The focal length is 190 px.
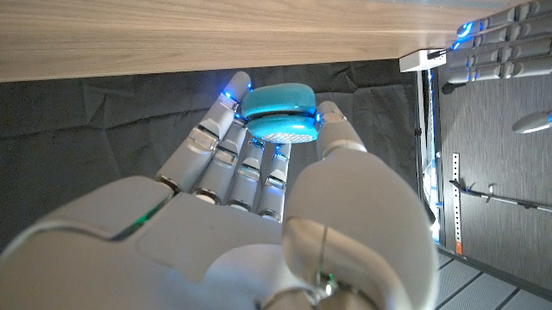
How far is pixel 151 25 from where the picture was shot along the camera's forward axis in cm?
26.3

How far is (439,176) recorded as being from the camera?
1759 mm

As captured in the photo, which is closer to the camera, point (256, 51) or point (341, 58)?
point (256, 51)

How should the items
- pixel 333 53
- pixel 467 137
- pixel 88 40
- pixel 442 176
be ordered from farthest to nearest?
pixel 442 176 > pixel 467 137 > pixel 333 53 > pixel 88 40

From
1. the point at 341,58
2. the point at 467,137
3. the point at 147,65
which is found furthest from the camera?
the point at 467,137

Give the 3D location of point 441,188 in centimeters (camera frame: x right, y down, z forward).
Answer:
(156.7, 24.5, 177.2)

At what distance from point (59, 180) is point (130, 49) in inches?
15.48

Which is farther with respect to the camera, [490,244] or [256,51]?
[490,244]

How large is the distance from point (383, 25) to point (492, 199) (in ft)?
6.306

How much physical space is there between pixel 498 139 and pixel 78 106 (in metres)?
2.295

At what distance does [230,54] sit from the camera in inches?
15.58

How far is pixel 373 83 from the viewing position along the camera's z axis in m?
0.775

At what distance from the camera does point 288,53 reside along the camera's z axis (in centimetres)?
44.7

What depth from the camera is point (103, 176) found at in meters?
0.496

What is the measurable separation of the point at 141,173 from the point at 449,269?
2.386m

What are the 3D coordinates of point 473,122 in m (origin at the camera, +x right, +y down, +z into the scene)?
(1.559, -0.264, 1.477)

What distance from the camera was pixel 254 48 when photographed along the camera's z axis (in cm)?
38.9

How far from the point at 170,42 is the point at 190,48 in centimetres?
3.7

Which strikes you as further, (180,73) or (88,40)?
(180,73)

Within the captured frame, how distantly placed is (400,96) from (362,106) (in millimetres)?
218

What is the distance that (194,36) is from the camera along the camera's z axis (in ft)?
1.008

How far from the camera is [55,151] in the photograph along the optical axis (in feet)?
1.491

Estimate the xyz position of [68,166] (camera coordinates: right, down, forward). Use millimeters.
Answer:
(-500, 16, 469)
